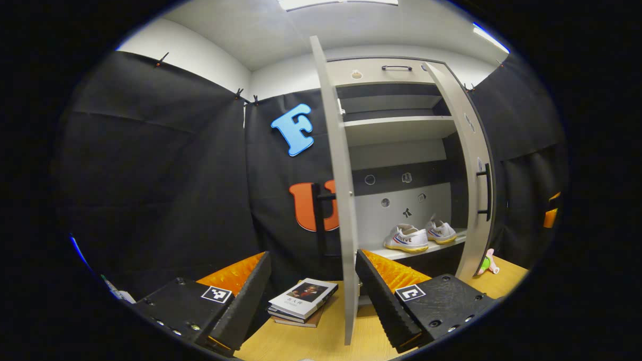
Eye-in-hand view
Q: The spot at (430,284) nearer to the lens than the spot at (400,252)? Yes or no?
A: yes
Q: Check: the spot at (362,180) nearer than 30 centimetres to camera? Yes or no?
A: no
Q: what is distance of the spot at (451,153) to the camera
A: 56.4 centimetres
